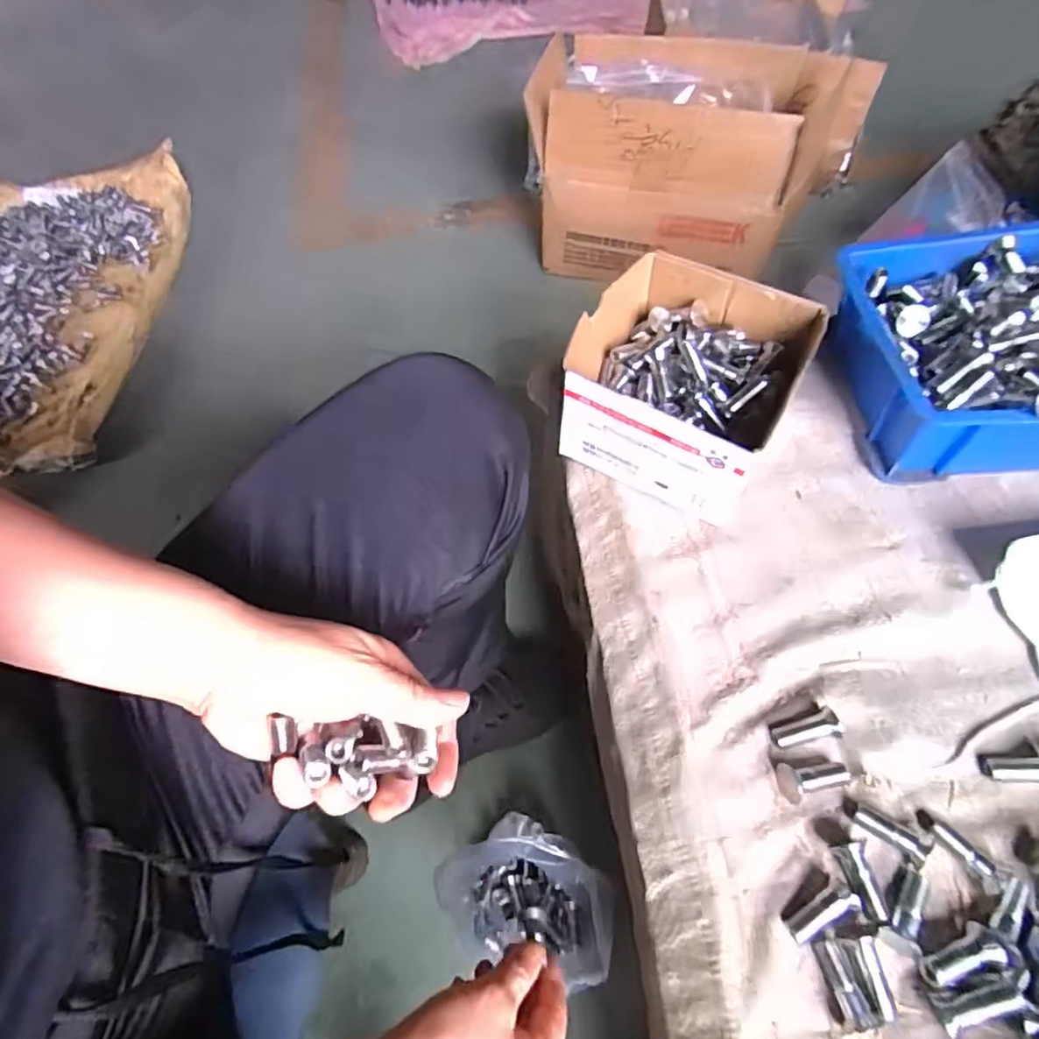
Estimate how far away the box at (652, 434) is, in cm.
43.6
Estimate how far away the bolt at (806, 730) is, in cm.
34.6
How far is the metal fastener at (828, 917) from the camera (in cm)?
29.9
